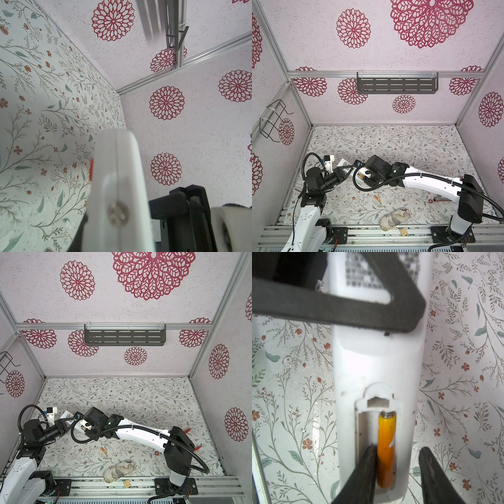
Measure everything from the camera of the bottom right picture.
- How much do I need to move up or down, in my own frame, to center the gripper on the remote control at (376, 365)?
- Up 6.0cm
